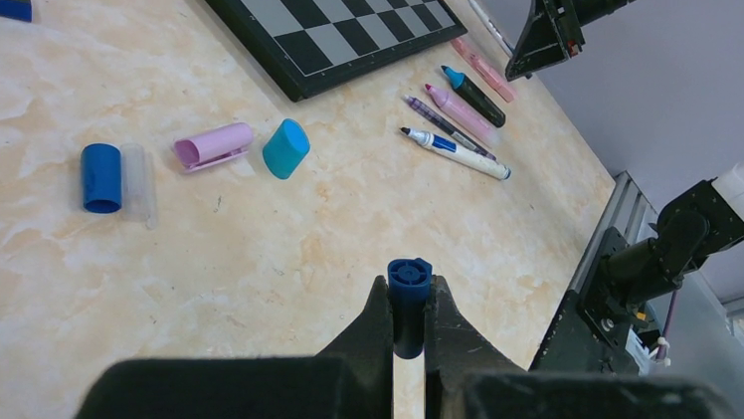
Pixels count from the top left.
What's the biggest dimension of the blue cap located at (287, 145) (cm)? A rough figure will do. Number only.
3
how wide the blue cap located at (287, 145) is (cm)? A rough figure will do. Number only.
2
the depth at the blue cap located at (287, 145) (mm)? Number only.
261
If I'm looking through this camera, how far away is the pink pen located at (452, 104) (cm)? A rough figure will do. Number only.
44
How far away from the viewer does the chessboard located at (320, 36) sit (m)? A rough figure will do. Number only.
0.34
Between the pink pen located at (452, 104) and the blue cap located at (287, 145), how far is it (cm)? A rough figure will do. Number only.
23
